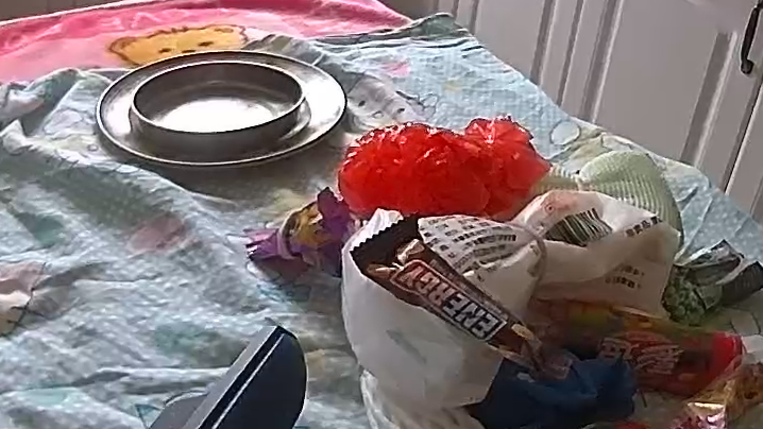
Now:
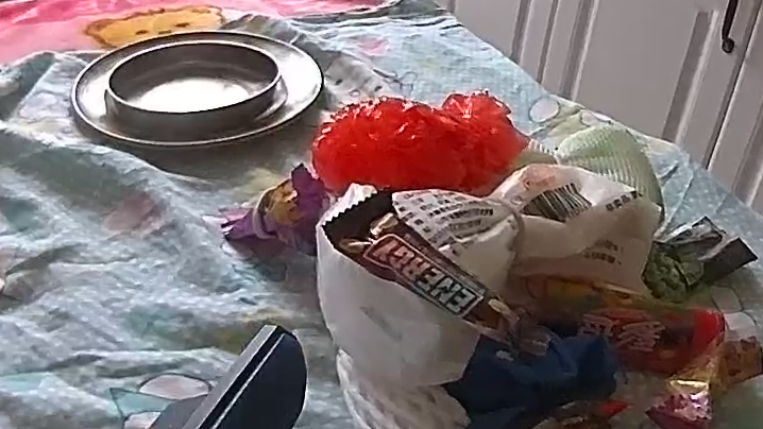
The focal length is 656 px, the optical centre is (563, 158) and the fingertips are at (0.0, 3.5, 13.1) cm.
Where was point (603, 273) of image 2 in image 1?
[623, 297]
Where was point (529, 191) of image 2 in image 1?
[551, 216]
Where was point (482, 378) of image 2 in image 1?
[504, 400]
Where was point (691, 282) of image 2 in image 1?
[709, 306]
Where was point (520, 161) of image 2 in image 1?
[542, 186]
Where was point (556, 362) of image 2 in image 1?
[576, 385]
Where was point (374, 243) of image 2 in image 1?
[400, 268]
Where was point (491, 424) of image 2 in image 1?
out of view
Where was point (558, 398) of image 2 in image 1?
[578, 419]
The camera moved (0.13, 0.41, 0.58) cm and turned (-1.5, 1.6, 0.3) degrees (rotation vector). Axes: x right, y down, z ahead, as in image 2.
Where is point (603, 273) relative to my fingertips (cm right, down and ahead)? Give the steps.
Same point in image 1: (623, 297)
Lens distortion: small
Corrected for the turn = (623, 297) rotated by (1.5, -1.6, -0.3) degrees = (605, 279)
Disparity in y = 279 − 273 = 6 px, too small to triangulate
Estimated depth ≈ 31.9 cm
Right of the camera = (x − centre x) × depth / focal length = (603 − 563) × 31.9 / 656 = 1.9 cm
Down from the camera = (y − centre y) × depth / focal length = (273 − 158) × 31.9 / 656 = 5.6 cm
Offset = (right, down, depth) − fingertips = (1.9, 5.6, 31.9) − (0.0, 3.5, 13.1) = (1.9, 2.1, 18.8) cm
Would the fingertips close on that exact spot? no
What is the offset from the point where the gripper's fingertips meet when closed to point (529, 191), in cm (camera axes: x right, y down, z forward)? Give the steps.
Same point in image 1: (551, 216)
Lens distortion: small
Corrected for the turn = (551, 216) rotated by (1.5, -1.6, -0.3) degrees = (533, 199)
Disparity in y = 199 − 191 = 8 px, too small to triangulate
Estimated depth ≈ 30.7 cm
Right of the camera = (x − centre x) × depth / focal length = (529 − 563) × 30.7 / 656 = -1.6 cm
Down from the camera = (y − centre y) × depth / focal length = (191 − 158) × 30.7 / 656 = 1.5 cm
Offset = (right, down, depth) − fingertips = (-1.6, 1.5, 30.7) − (0.0, 3.5, 13.1) = (-1.6, -2.0, 17.6) cm
Would the fingertips close on that exact spot? no
